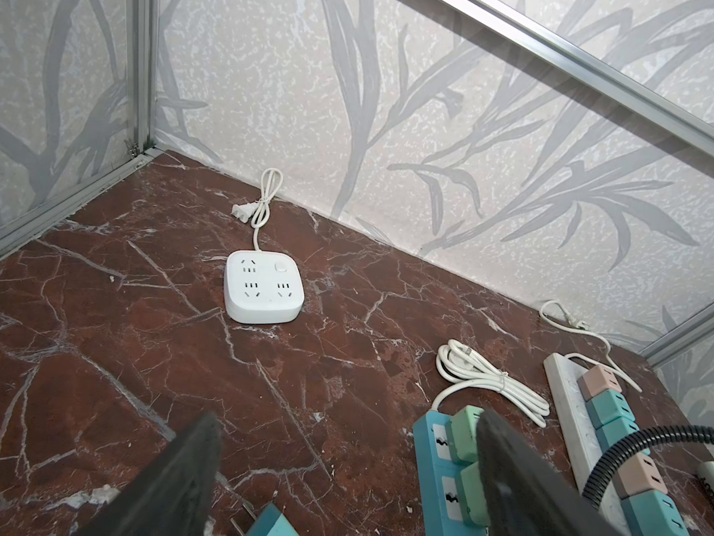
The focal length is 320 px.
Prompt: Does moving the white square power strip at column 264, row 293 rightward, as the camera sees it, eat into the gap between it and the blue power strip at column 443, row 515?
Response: Yes.

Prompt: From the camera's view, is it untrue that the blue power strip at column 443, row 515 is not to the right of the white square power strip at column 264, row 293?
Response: Yes.

